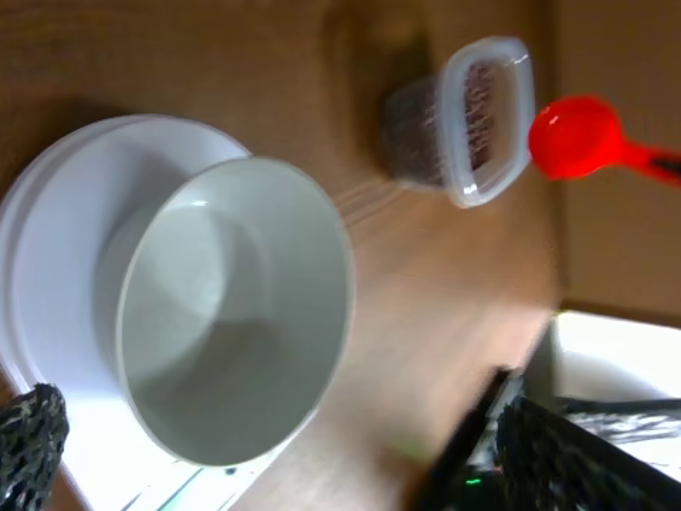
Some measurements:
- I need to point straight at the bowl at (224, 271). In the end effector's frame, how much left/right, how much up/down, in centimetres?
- Left: 3.0 cm, down: 3.2 cm
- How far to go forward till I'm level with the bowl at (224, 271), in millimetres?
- Approx. 125 mm
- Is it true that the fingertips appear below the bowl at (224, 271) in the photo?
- Yes
